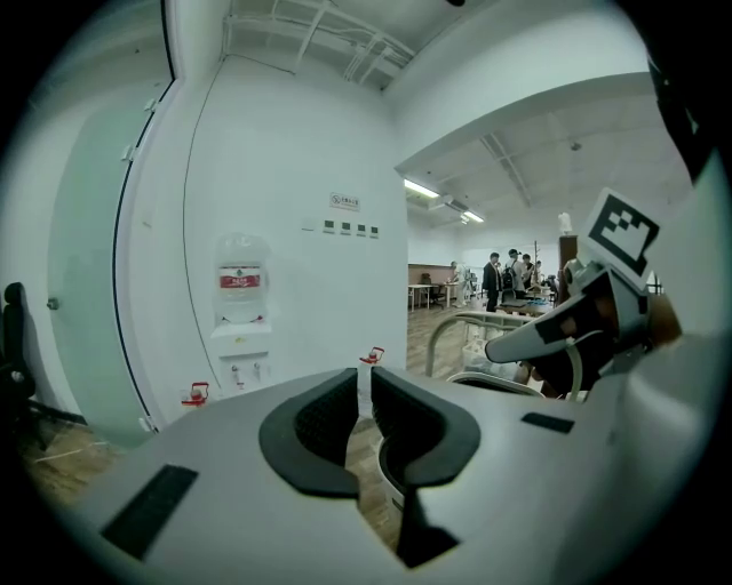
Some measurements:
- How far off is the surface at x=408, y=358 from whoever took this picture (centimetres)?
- 200.3 centimetres.
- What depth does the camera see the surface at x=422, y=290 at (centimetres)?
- 448.6 centimetres.
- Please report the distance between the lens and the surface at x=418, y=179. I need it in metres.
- 3.160 metres.
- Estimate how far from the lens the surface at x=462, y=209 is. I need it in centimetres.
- 369.9 centimetres.
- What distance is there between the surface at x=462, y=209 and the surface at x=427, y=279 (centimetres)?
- 199.7 centimetres.
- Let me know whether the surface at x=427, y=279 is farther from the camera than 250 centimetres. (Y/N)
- Y.
